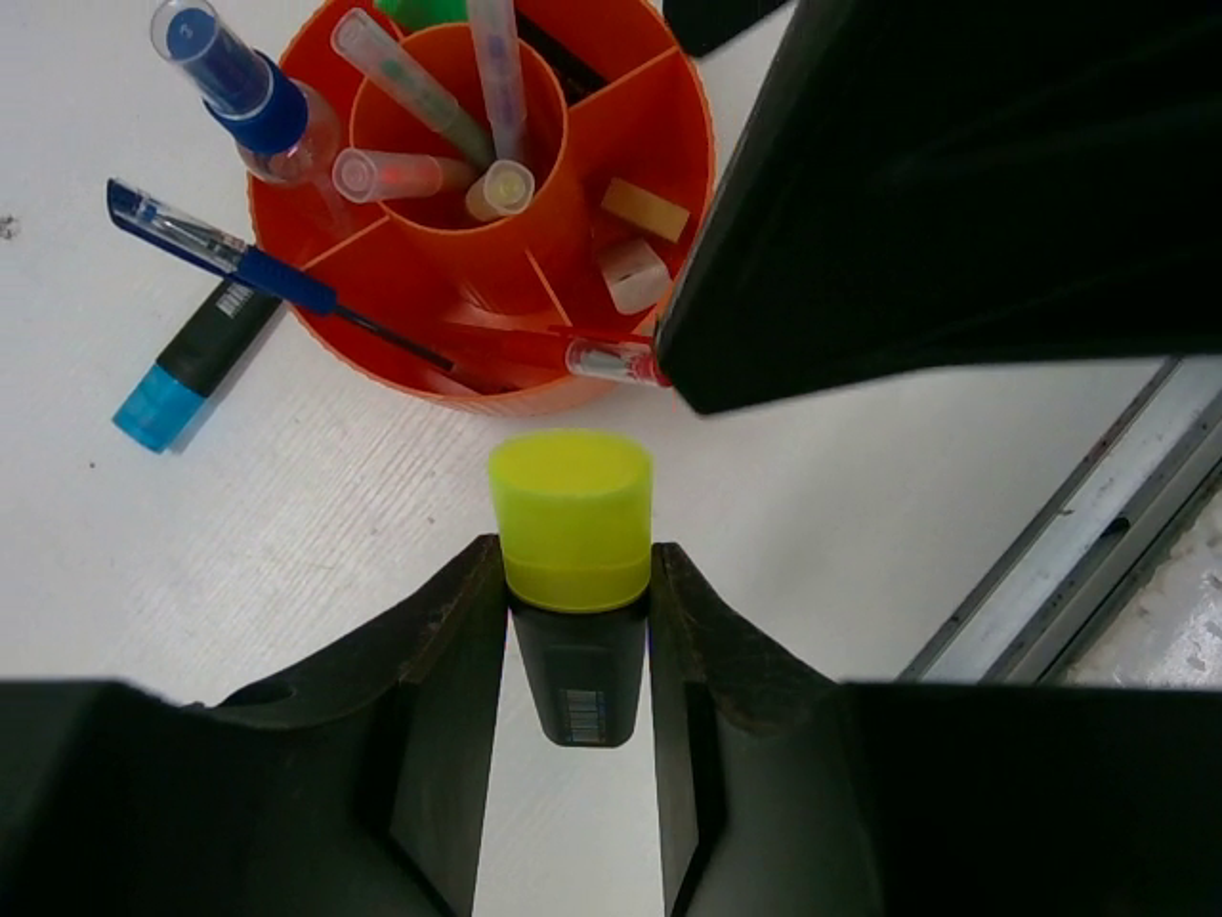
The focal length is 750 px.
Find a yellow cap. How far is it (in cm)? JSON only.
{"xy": [569, 488], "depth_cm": 11.2}
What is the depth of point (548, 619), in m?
0.131
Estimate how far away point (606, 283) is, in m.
0.249
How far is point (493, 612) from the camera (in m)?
0.136
